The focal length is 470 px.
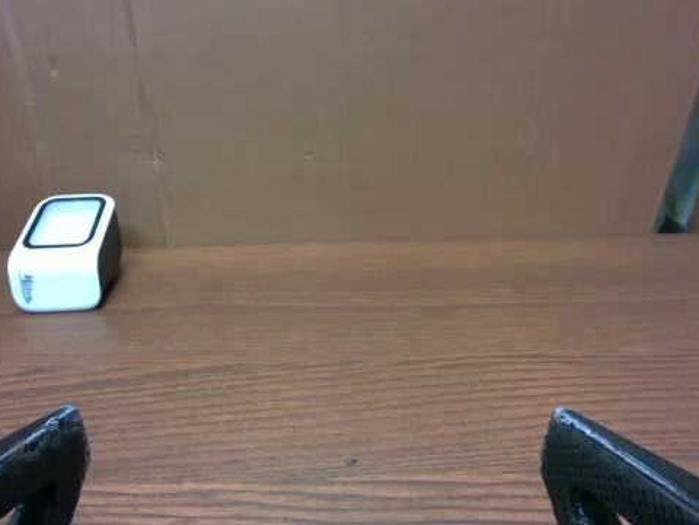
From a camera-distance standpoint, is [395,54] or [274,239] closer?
[395,54]

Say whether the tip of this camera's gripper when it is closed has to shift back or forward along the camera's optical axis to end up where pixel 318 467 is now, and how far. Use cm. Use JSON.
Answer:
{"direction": "forward", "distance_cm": 21.4}

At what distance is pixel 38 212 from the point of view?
0.494 meters

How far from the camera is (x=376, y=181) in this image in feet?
2.047

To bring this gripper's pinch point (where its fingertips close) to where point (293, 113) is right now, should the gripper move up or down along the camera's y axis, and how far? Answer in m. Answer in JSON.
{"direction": "up", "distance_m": 0.217}

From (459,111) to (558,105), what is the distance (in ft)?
0.405

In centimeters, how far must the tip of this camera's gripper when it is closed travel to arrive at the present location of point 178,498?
23.8

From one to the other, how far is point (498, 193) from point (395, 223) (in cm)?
14.3

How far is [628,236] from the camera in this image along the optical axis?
687 mm

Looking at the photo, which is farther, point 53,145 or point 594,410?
point 53,145

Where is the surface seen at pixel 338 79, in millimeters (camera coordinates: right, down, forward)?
(-14, -218, 563)

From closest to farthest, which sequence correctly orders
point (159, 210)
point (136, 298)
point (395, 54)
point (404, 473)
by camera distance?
point (404, 473)
point (136, 298)
point (395, 54)
point (159, 210)

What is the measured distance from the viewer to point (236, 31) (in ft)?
1.732

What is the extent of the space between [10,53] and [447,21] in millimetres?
505

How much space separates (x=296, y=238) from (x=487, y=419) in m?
0.371

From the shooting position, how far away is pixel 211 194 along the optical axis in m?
0.609

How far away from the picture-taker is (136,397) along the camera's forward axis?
360 millimetres

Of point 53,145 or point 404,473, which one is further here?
point 53,145

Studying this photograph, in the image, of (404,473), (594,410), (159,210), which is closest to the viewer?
(404,473)

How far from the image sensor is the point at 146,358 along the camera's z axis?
0.406 m

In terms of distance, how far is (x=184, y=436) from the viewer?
0.326 m

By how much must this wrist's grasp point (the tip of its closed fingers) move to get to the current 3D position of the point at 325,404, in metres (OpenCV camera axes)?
(-0.011, 0.074, 0.267)

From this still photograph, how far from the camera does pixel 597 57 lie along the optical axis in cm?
58.3

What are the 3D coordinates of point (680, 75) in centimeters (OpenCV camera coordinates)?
(40.2, -22.8, 60.3)

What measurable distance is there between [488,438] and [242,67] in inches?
18.31

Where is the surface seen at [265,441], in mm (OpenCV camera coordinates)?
(-59, 125, 327)

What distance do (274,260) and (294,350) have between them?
0.195m
